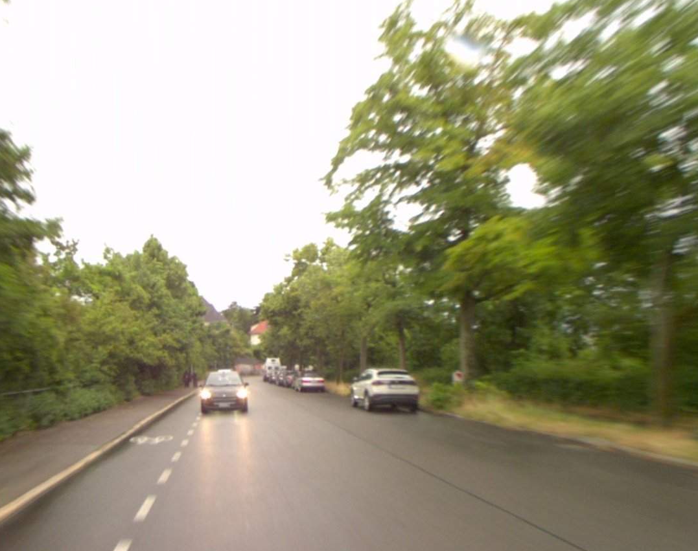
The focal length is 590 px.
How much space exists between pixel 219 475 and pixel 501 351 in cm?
2017

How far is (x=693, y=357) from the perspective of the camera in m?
17.9

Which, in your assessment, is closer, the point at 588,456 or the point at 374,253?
the point at 588,456

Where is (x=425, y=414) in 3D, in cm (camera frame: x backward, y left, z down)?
(-2082, -241, 480)

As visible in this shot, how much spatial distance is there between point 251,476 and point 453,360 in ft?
83.0

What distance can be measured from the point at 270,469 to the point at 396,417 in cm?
1033

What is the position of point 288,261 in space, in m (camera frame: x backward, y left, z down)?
(-50.49, 5.61, -1.17)

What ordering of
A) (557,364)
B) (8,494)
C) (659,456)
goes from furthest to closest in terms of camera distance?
(557,364) > (659,456) > (8,494)

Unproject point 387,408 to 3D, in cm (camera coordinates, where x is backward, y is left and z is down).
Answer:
(-2365, -130, 528)

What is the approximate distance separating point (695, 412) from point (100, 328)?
18021 millimetres

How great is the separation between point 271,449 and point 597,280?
26.5ft

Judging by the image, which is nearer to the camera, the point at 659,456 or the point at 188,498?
the point at 188,498

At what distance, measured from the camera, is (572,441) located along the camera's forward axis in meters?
12.5

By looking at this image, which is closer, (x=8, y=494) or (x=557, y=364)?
(x=8, y=494)

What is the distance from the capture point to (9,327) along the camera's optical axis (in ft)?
28.7

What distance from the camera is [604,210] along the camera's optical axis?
40.5 ft

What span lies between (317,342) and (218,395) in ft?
99.3

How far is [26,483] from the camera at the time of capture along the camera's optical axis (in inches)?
302

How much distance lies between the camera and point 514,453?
38.4ft

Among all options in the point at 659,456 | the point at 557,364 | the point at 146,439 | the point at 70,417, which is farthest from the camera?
the point at 557,364

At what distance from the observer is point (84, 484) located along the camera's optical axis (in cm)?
794

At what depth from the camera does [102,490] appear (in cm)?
757

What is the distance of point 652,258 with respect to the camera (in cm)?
1302
